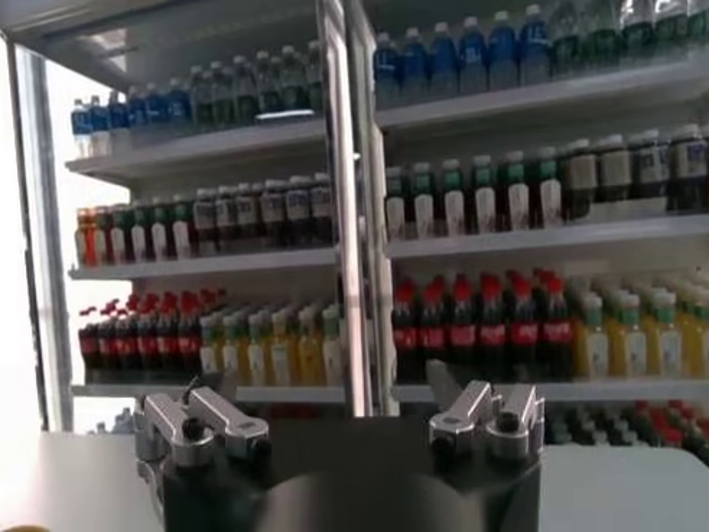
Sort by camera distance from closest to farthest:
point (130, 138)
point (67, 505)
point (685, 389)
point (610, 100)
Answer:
1. point (67, 505)
2. point (685, 389)
3. point (610, 100)
4. point (130, 138)

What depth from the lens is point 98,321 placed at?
4.792 ft

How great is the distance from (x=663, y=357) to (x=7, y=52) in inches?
75.28

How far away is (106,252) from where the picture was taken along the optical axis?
144.2 centimetres

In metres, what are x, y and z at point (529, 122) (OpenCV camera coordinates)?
(0.474, -0.392, 1.342)

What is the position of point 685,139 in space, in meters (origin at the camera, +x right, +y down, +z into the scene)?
(0.731, -0.280, 1.108)

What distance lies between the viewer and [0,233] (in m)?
2.284

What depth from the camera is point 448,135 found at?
1.430m

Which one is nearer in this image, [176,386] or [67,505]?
[67,505]

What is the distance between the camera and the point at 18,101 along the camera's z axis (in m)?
1.353

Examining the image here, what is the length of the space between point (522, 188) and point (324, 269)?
675mm

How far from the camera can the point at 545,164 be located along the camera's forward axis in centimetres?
117.1

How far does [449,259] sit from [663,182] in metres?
0.579

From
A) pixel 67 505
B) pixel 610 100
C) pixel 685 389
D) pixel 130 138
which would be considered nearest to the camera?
pixel 67 505

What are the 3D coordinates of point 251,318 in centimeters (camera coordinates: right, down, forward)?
(-28.7, 14.7, 131.5)

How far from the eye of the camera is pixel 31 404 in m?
2.280

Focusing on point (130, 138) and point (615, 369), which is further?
point (130, 138)

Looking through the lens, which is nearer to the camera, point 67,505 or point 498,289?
point 67,505

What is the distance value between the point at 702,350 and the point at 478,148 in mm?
764

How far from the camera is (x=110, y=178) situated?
163.5cm

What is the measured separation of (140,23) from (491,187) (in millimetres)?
1162

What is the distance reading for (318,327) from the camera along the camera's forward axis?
4.246 ft

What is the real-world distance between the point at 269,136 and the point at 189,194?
306 mm
